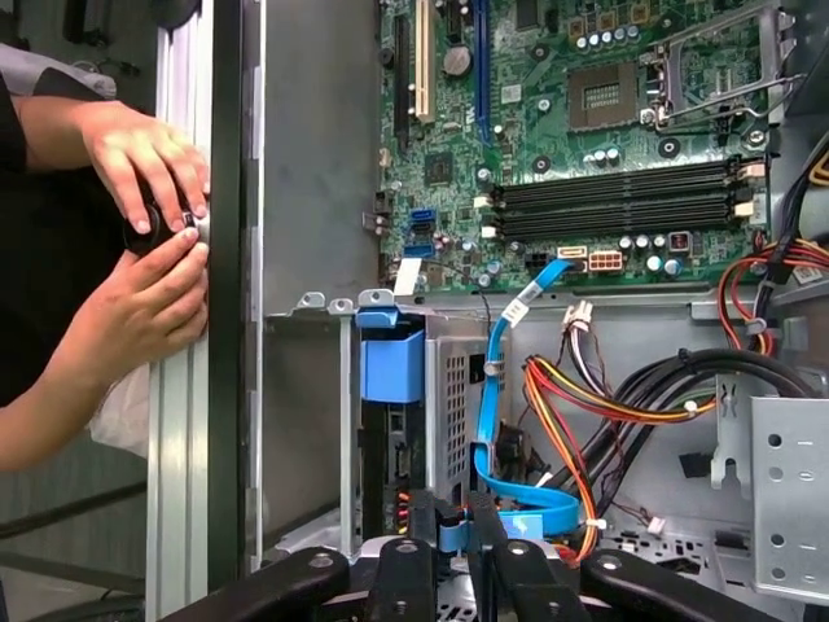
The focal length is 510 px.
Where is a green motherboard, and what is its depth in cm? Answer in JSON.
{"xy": [560, 139], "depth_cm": 33.1}
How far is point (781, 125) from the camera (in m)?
0.29
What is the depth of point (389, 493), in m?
0.21
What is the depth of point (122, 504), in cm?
172.9
